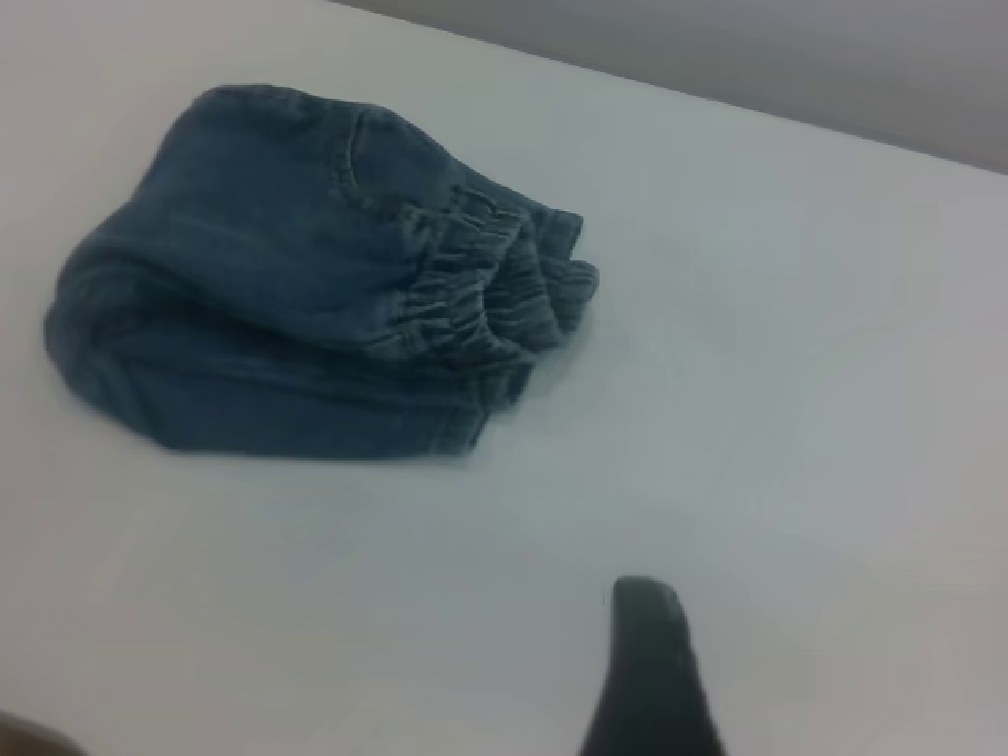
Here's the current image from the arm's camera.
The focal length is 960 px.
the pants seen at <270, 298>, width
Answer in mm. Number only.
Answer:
239
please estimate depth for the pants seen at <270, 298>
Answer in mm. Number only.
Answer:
479
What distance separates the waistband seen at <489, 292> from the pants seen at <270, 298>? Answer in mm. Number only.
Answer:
109
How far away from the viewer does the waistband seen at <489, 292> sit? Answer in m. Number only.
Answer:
0.487
